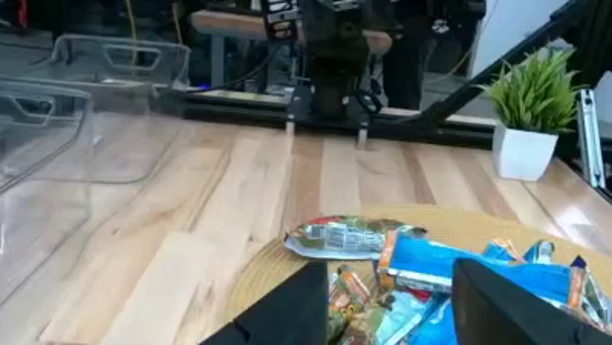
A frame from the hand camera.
how far is pixel x=224, y=29 from pixel x=311, y=204 in real life
Round it. Spell it out. Answer: One hundred seventy-four centimetres
How far off is pixel x=354, y=3 from whoever took this picture? Round it. Spell it out. Answer: Fifty-six centimetres
Please give distance of pixel x=312, y=49 from pixel x=25, y=284. Round it. Spell it out. Answer: Forty-seven centimetres
please estimate depth for pixel x=224, y=29
Round it. Spell it out. Answer: Two hundred eleven centimetres
Say the depth of pixel x=312, y=49. Round it. Spell it out. Answer: Seventy centimetres
Between pixel x=354, y=3 and pixel x=68, y=169, how far is it? Round it. Spell it out. Answer: Thirty-five centimetres
